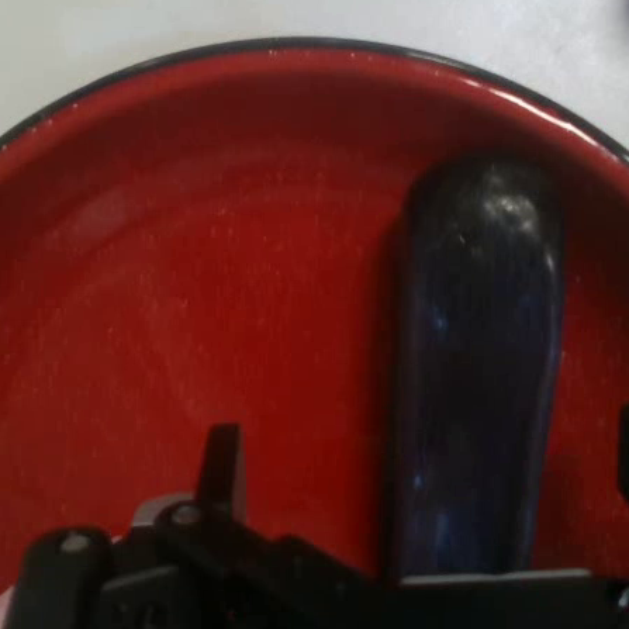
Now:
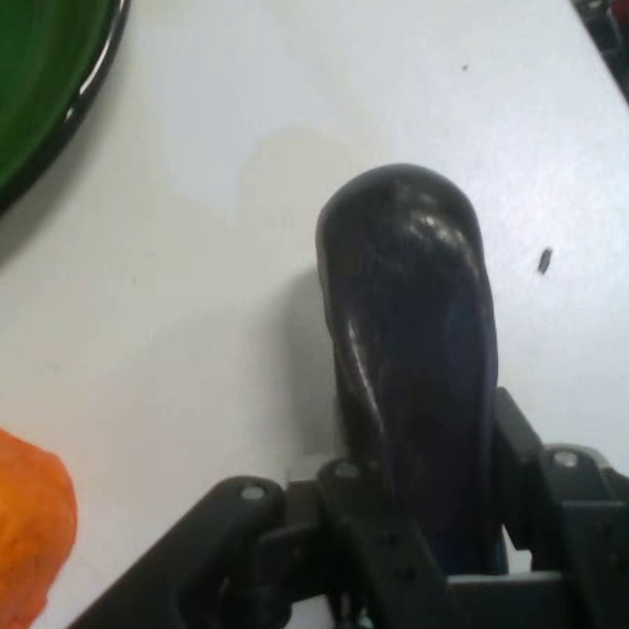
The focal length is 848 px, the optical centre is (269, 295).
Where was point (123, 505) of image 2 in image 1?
out of view
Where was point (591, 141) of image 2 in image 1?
out of view
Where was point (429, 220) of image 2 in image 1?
moved
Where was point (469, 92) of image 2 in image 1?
out of view
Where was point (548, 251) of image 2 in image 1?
out of view
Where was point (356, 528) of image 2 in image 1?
on the gripper
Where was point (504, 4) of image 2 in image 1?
out of view
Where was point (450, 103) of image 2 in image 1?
out of view
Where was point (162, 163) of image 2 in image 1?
out of view
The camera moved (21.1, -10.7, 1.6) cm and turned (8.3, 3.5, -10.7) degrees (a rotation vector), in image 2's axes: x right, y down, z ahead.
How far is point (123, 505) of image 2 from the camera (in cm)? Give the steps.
In image 1: out of view, so can't triangulate
Estimated depth ≈ 22.8 cm
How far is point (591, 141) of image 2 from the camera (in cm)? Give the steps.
In image 1: out of view, so can't triangulate
Estimated depth ≈ 25.3 cm
